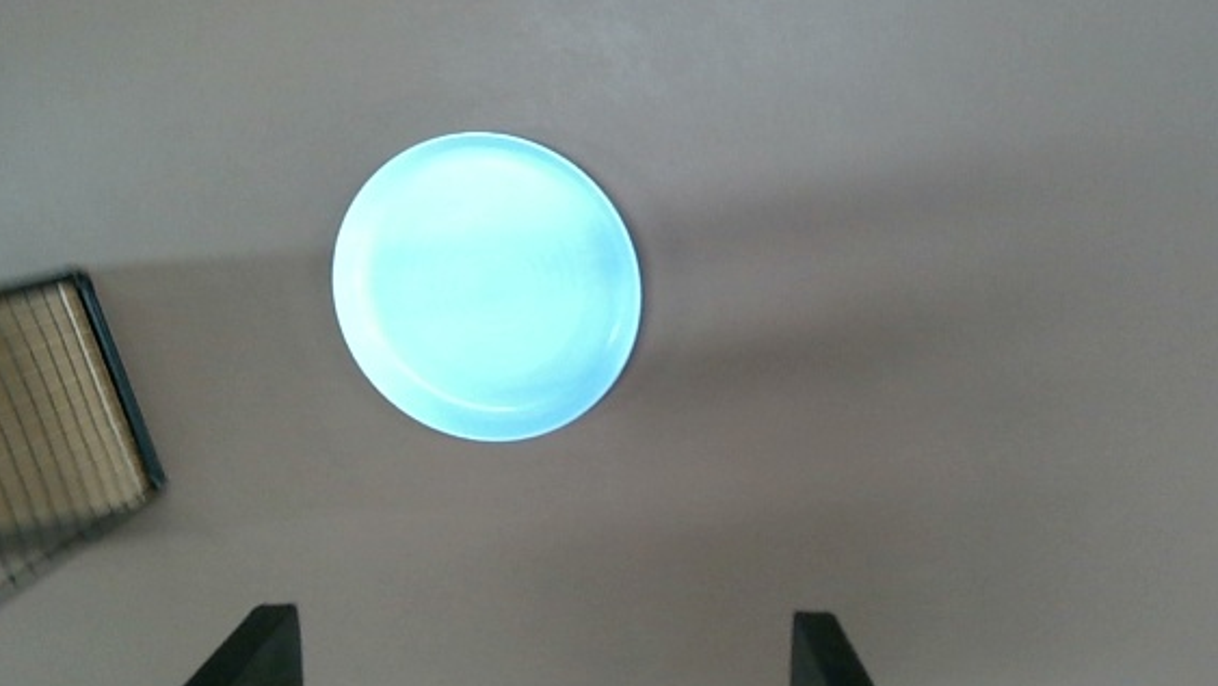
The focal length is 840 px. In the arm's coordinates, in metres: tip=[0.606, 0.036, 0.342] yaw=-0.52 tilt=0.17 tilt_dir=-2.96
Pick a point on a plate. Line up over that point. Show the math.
Plate: at (485, 260)
Spot straight below the gripper: (658, 300)
Gap right in the picture ≈ -0.103 m
Gap up in the picture ≈ 0.023 m
Picture right, in the arm's axes = (cos(yaw), sin(yaw)) = (cos(-0.52), sin(-0.52)) = (0.868, -0.497)
Picture up, in the arm's axes = (-sin(yaw), cos(yaw)) = (0.497, 0.868)
Move = gap right × picture right + gap up × picture up = -0.103 × (0.868, -0.497) + 0.023 × (0.497, 0.868) = (-0.078, 0.071) m
Goal = tip + move = (0.606, 0.036) + (-0.078, 0.071) = (0.528, 0.107) m
Distance to move = √((-0.078)² + 0.071²) = 0.105 m
Lined up before moving (within 0.02 m)? 0.105 ≥ 0.02, so no
